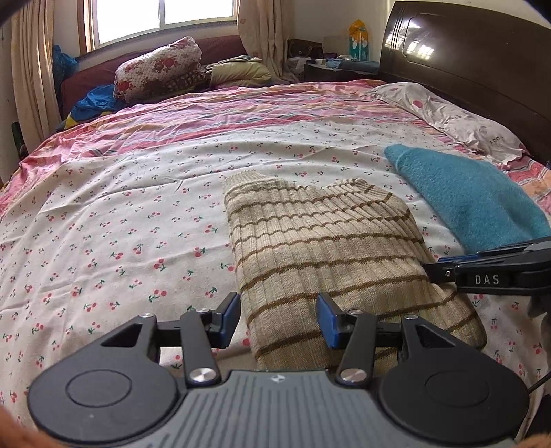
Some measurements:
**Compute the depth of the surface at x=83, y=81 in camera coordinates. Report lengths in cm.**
129.1

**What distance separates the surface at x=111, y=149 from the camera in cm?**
53.6

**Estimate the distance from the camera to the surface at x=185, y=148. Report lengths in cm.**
47.9

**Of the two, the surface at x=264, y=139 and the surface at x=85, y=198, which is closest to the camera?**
surface at x=85, y=198

